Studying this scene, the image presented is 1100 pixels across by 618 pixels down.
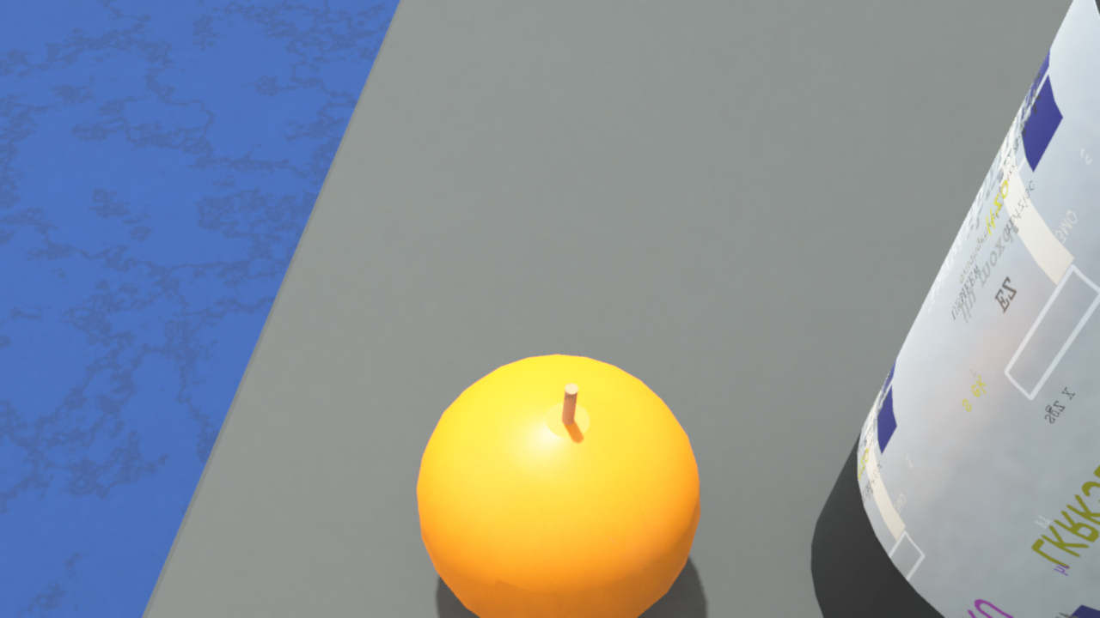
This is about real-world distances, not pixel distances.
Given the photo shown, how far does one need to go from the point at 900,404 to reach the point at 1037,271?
0.169ft

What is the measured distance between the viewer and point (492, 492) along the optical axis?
0.642 feet

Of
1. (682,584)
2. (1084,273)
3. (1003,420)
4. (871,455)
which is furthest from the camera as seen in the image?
(682,584)

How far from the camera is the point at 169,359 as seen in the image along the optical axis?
104.3cm

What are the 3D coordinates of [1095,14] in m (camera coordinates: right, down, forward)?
(0.071, -0.038, 0.134)

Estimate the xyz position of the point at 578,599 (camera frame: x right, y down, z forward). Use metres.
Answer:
(0.005, 0.055, 0.196)

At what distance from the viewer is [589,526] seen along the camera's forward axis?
193mm

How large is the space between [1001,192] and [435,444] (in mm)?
117

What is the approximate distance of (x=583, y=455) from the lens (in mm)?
197

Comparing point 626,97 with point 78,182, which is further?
point 78,182

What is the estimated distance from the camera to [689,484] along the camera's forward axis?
208 mm

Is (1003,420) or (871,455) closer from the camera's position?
(1003,420)

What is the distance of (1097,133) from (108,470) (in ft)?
3.170

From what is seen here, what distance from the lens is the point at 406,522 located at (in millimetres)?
247

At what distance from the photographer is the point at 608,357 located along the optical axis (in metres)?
0.284

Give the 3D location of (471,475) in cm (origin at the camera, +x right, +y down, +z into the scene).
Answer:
(-1.5, 3.2, 19.9)

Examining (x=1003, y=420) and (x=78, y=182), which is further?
(x=78, y=182)

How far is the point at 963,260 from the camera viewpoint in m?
0.170

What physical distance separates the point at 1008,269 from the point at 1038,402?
0.021 meters

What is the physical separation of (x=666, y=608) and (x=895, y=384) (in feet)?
0.251

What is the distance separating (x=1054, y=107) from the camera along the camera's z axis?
142 mm

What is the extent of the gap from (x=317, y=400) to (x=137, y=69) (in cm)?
123.5

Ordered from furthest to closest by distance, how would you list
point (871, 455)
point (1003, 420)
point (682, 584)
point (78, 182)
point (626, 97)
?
point (78, 182)
point (626, 97)
point (682, 584)
point (871, 455)
point (1003, 420)
